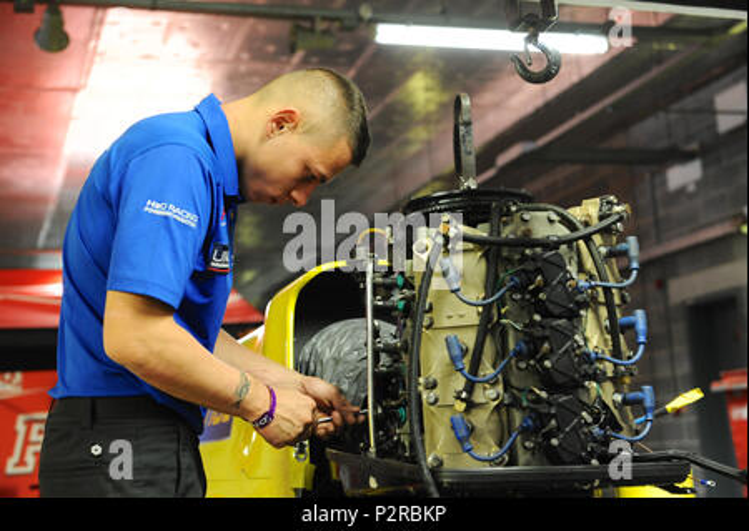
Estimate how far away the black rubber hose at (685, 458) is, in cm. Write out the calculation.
Opposite edges: (635, 453), (747, 477)
Physical size ≈ 25.0 cm
Size in the image = √((747 − 635)² + (477 − 453)²) = 115 px
Focal length ≈ 780 px
Distance from the camera = focal length × physical size ÷ size in the image = 780 × 25.0 ÷ 115 = 169.6 cm
